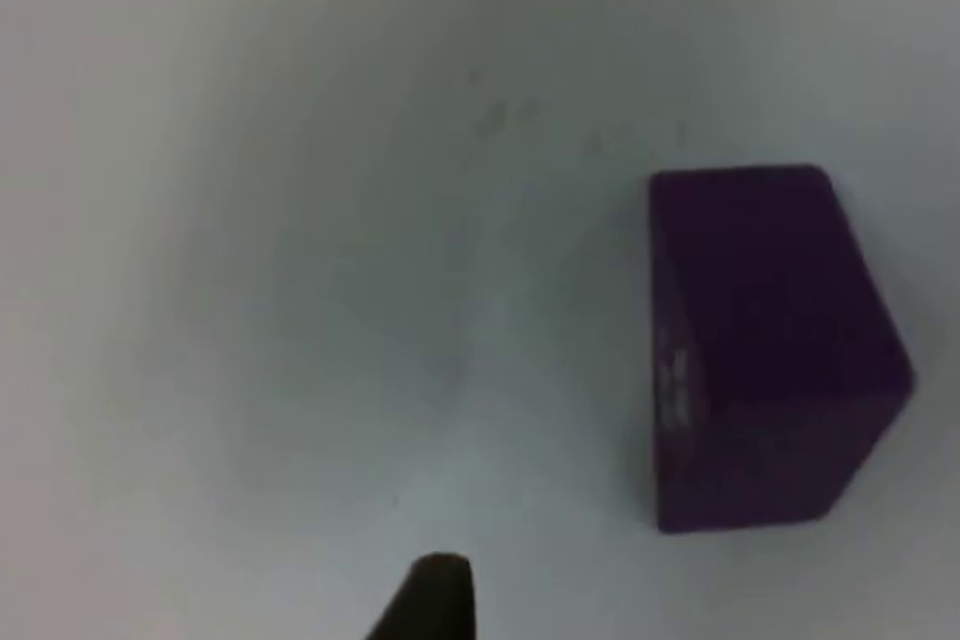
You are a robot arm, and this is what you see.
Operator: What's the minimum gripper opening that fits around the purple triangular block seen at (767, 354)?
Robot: 37 millimeters.
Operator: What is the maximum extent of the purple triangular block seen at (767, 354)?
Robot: 56 millimeters.
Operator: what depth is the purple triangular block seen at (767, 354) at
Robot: 141 millimeters.
